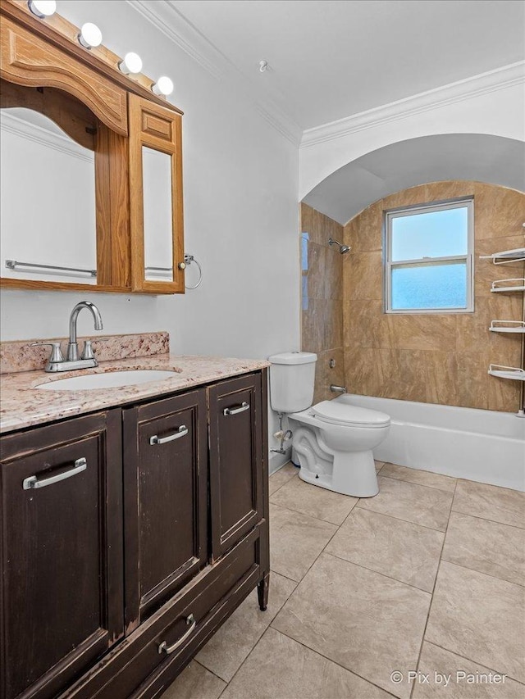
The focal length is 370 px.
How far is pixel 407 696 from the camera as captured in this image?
1.10 meters

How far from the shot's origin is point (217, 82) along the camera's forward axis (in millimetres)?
2039

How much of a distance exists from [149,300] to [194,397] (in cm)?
77

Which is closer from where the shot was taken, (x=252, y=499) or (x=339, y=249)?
(x=252, y=499)

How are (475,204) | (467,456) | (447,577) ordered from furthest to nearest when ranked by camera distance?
(475,204) → (467,456) → (447,577)

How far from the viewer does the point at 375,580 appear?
158cm

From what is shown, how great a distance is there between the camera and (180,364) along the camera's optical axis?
1.37m

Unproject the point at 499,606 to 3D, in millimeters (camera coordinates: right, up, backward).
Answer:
(907, -987, -1427)

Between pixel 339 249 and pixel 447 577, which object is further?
pixel 339 249

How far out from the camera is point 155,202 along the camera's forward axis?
156 centimetres

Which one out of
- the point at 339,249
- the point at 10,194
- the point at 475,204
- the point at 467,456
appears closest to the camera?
the point at 10,194

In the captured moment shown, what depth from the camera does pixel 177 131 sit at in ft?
5.30

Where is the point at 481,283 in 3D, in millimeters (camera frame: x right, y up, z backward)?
(1753, 533, -2986)

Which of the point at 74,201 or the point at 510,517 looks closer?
the point at 74,201

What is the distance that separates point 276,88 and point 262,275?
44.6 inches

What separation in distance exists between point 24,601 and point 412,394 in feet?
10.3

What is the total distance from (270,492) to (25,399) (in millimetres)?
1898

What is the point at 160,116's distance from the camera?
1551mm

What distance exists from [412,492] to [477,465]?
0.53 m

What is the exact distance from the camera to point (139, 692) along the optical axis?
927 mm

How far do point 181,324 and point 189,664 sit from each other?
131 cm

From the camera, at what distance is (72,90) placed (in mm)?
1270

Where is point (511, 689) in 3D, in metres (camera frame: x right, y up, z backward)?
(0.74, -1.02, -1.11)
